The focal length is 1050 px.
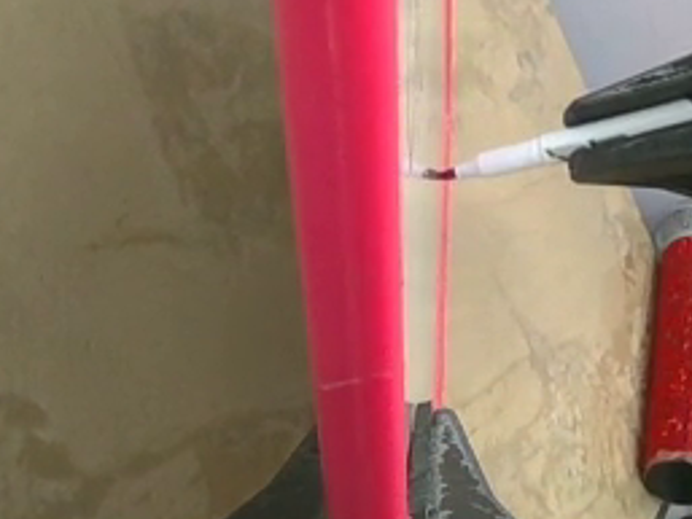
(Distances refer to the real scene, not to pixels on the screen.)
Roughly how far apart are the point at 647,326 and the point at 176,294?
0.372 m

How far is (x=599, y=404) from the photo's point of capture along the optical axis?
20.07 inches

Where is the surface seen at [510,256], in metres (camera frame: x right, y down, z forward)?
(0.077, -0.001, 0.485)

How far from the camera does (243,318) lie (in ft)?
1.049

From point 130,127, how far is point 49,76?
0.028 metres

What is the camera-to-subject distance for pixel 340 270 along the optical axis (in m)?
0.073

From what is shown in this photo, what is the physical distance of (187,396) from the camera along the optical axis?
0.291 meters

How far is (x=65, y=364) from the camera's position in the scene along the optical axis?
0.264 meters

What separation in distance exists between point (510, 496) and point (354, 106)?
368 mm

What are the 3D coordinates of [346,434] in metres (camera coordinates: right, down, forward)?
(0.000, 0.013, 0.080)

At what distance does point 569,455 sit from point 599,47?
316 mm

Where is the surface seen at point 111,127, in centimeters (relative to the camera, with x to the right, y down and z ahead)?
(-6.5, -3.7, 30.4)

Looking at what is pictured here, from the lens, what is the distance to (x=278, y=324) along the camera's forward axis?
0.332 metres

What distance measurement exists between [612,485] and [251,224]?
252 mm

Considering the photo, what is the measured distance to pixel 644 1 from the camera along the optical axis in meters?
0.653

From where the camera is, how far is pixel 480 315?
17.49 inches

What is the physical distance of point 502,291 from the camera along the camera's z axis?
0.469 metres
